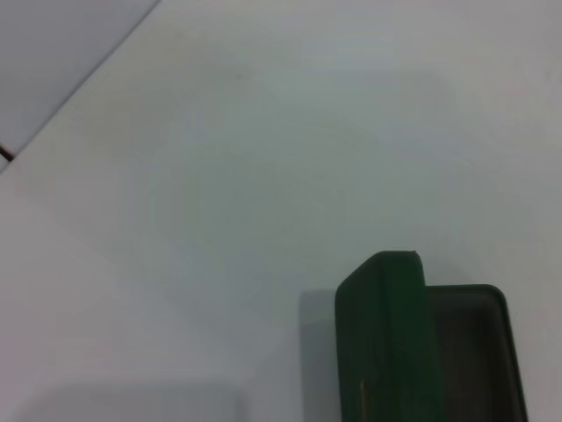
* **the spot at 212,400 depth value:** 10.2 in
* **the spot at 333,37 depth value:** 13.0 in
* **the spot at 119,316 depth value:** 11.0 in
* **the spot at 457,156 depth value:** 11.6 in
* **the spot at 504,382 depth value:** 9.7 in
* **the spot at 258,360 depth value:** 10.4 in
